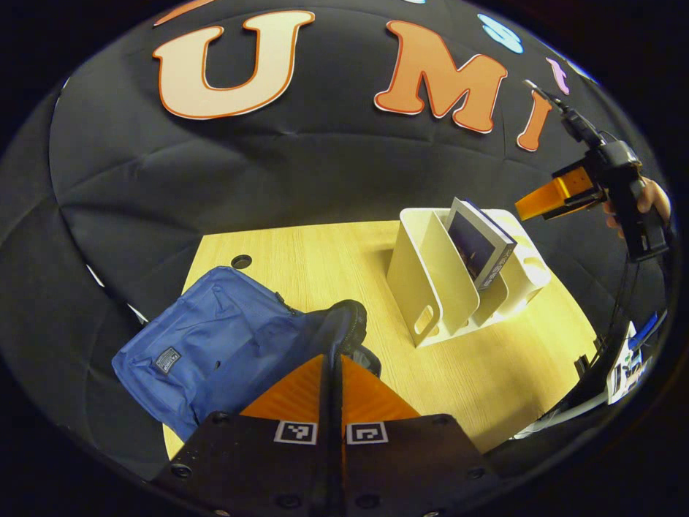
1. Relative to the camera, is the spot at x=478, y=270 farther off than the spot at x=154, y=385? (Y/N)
Y
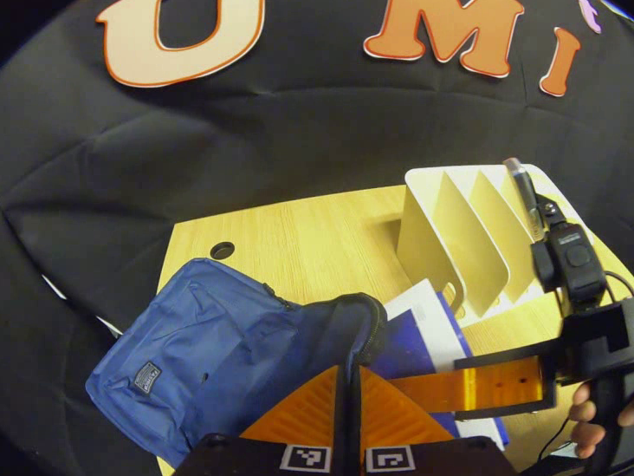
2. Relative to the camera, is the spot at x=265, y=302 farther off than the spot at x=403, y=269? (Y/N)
N
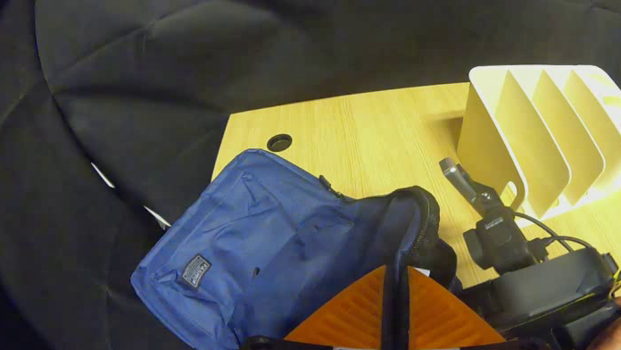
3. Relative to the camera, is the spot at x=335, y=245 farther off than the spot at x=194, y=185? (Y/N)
N
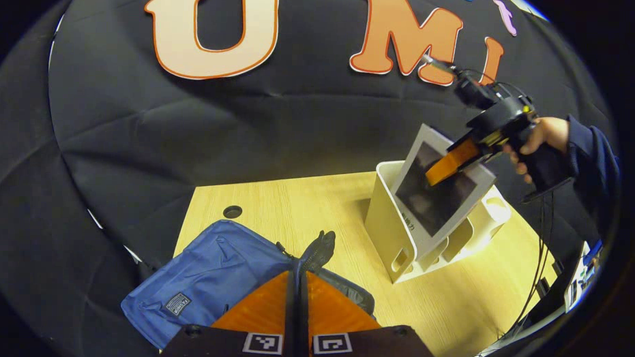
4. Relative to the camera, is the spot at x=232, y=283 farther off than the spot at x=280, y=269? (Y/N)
N
